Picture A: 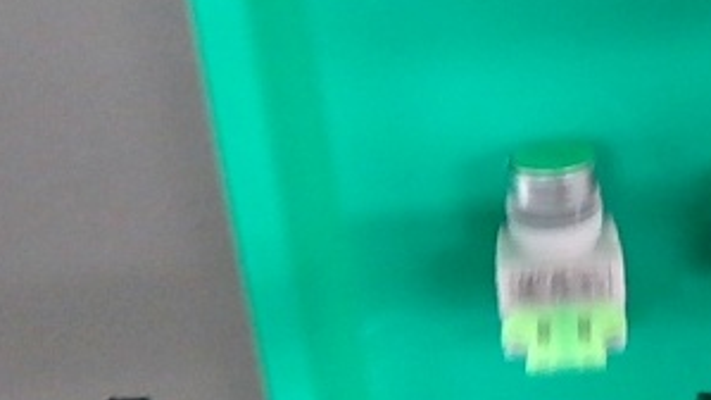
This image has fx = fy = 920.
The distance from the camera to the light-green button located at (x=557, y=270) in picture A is two hundred sixty-four millimetres.
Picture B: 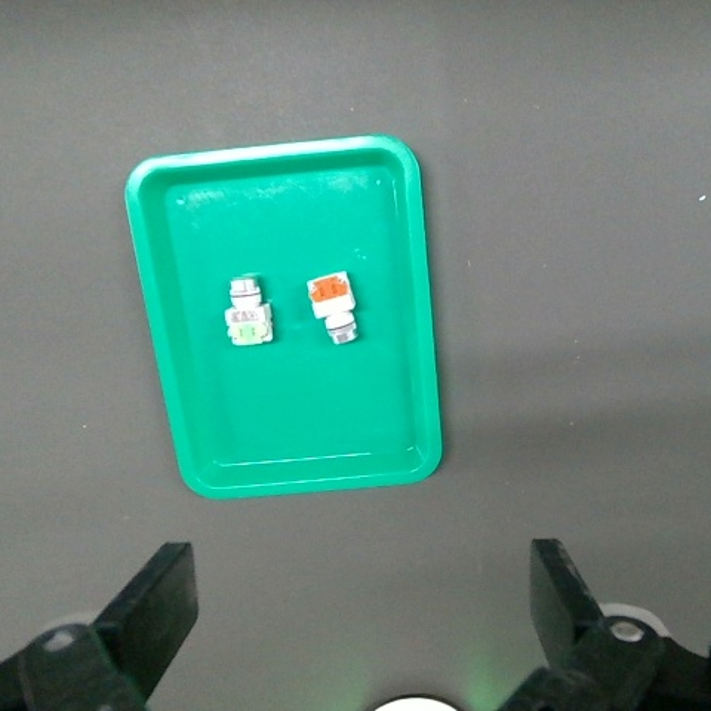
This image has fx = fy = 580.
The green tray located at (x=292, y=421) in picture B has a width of two hundred sixty-two millimetres.
